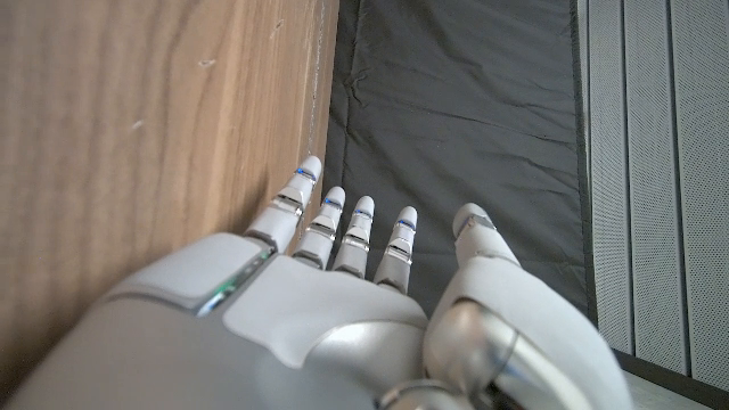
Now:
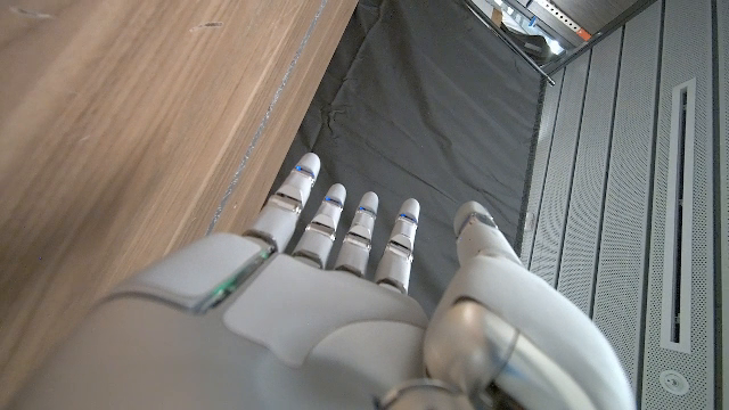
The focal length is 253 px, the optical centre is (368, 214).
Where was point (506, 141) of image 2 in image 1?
[541, 40]
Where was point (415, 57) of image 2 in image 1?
out of view
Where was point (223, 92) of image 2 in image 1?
[294, 95]
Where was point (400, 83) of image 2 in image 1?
[411, 23]
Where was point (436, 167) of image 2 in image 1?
[472, 98]
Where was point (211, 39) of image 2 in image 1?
[284, 45]
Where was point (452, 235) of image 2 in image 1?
[510, 163]
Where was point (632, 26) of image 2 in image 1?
out of view
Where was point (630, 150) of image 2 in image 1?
out of view
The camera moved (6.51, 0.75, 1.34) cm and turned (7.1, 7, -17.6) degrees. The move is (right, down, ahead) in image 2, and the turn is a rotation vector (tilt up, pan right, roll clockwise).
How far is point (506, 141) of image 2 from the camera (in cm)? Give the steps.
Match in image 1: (541, 40)
Lens distortion: small, but non-square pixels can throw off triangulation
Depth ≈ 92.6 cm
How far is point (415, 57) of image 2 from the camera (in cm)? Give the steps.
Match in image 1: out of view, so can't triangulate
Depth ≈ 83.1 cm
